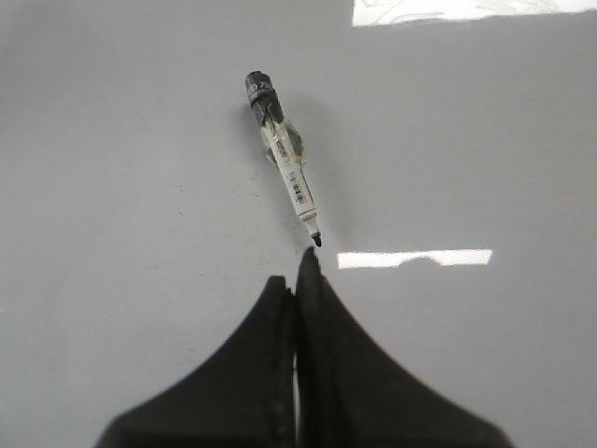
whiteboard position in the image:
column 111, row 141
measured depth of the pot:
No pot visible.
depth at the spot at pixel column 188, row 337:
13.0 in.
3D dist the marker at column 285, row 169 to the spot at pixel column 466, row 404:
8.1 in.
